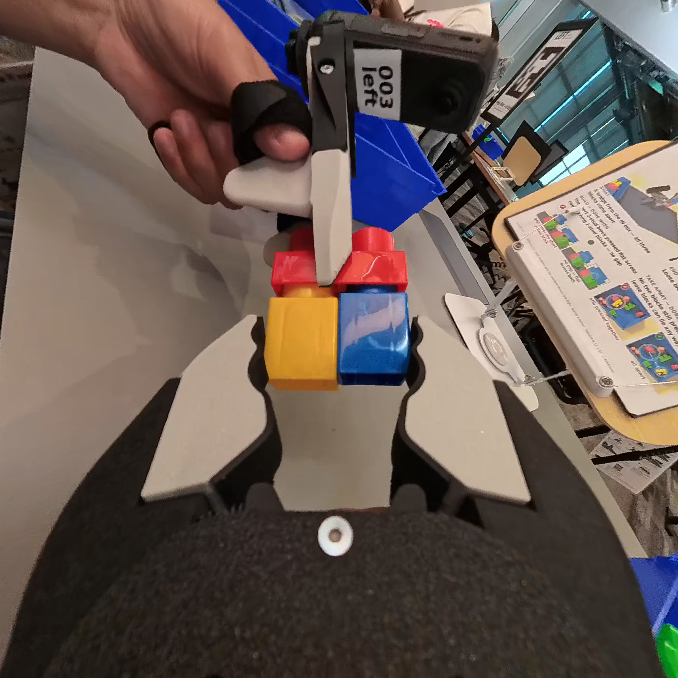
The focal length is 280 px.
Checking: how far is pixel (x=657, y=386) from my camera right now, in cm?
Approximately 30.5 cm.
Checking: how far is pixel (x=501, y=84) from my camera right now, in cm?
Approximately 436.2 cm.
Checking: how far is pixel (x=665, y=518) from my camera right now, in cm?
Approximately 293.3 cm.
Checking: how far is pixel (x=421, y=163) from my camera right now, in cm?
Approximately 44.9 cm.
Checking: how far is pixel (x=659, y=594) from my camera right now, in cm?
Approximately 22.6 cm.
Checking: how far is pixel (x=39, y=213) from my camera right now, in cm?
Approximately 17.9 cm.
